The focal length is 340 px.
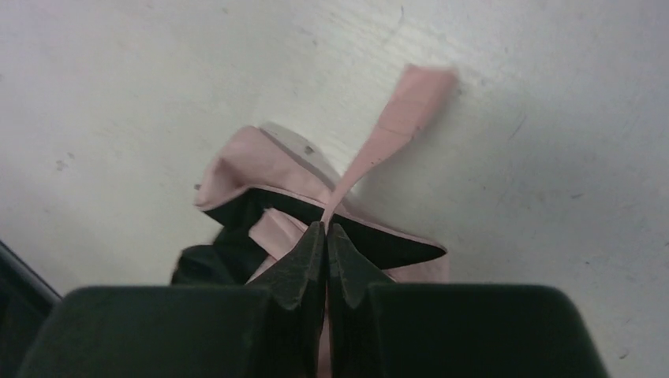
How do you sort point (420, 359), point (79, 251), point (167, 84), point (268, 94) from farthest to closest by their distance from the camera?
point (79, 251), point (167, 84), point (268, 94), point (420, 359)

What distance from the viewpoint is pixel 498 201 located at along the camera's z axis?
0.489 ft

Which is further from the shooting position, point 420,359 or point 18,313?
point 18,313

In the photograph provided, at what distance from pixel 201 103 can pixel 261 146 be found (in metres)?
0.053

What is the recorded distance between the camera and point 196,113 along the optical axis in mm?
196

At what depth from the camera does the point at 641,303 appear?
13.7 centimetres

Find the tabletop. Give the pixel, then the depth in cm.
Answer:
(142, 87), 20.6 cm

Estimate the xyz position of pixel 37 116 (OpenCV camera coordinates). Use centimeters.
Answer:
(-21.4, -5.3, 24.6)

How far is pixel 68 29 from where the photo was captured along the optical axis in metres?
0.219

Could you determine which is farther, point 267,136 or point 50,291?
point 50,291

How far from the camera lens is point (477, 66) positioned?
0.142 m

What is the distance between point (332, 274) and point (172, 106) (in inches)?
6.41

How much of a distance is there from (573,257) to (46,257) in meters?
0.360

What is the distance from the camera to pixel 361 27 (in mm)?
155

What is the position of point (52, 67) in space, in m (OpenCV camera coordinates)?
(-0.190, -0.083, 0.230)

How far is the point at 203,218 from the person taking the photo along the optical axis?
0.685 ft

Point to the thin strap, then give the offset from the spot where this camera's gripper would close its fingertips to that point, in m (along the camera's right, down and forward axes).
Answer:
[394, 126], offset (0.032, -0.046, 0.006)

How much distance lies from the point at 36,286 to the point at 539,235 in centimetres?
37.5

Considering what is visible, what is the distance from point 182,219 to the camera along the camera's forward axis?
0.215m
